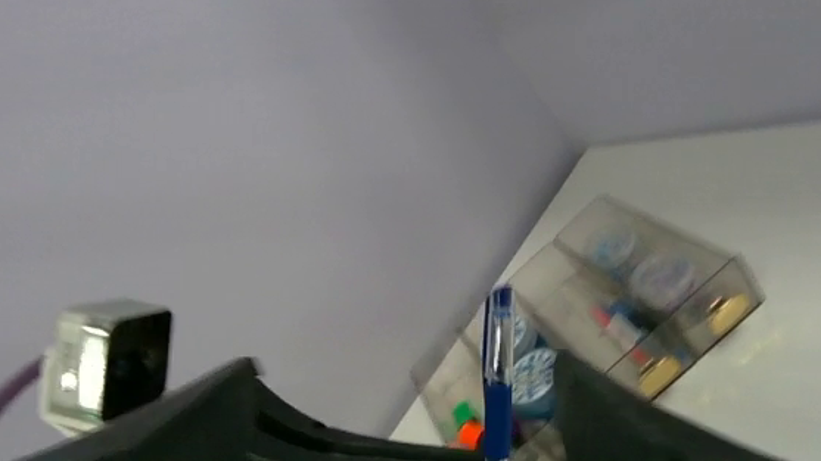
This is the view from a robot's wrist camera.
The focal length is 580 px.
### the depth at the blue pen, in cm?
Looks like 21.2cm.

### Looking at the image, how far left or right of the fingertips is the blue pen, in cm?
Roughly 3.2cm right for the blue pen.

